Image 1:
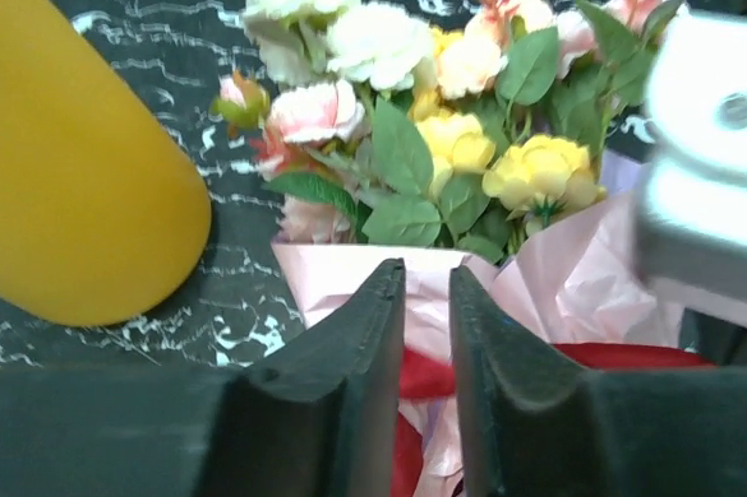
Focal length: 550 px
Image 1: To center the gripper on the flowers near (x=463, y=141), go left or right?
right
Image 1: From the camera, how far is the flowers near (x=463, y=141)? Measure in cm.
30.6 cm
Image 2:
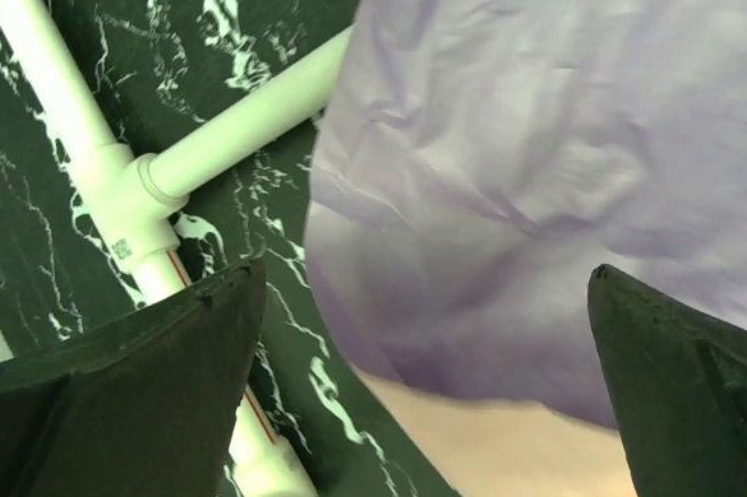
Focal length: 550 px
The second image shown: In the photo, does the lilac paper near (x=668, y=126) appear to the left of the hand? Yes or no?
no
